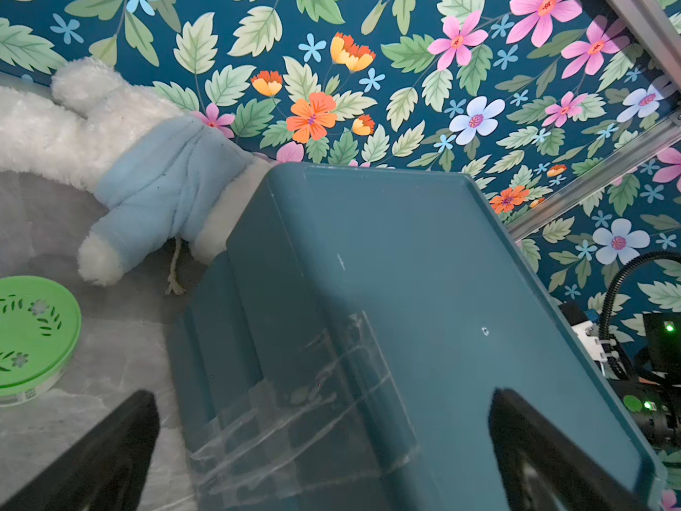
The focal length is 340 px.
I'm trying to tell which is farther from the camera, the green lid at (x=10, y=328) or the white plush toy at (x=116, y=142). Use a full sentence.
Checking the green lid at (x=10, y=328) against the white plush toy at (x=116, y=142), the farther from the camera turns out to be the white plush toy.
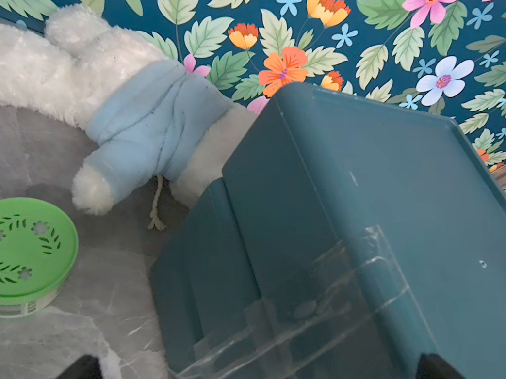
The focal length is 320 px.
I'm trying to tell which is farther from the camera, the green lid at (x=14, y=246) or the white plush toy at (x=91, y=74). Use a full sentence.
Checking the green lid at (x=14, y=246) against the white plush toy at (x=91, y=74), the farther from the camera turns out to be the white plush toy.
